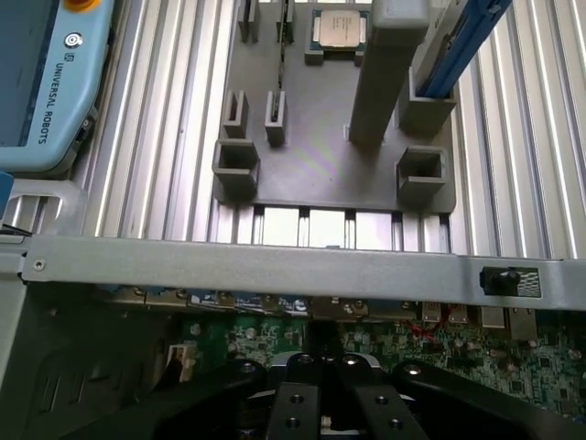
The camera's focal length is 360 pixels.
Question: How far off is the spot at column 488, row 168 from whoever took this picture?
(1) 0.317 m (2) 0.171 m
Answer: 1

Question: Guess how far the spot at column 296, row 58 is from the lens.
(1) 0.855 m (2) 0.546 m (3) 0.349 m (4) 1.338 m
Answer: 3

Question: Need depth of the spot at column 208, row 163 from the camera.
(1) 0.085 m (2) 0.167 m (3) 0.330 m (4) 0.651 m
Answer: 3

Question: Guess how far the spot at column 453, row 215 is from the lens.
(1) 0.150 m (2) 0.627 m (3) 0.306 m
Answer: 3

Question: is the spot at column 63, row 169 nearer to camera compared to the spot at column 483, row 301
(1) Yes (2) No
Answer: 2

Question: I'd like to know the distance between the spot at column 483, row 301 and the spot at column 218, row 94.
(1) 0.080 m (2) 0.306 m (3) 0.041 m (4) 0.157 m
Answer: 2

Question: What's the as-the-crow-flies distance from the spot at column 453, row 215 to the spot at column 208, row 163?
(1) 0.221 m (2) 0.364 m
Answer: 1

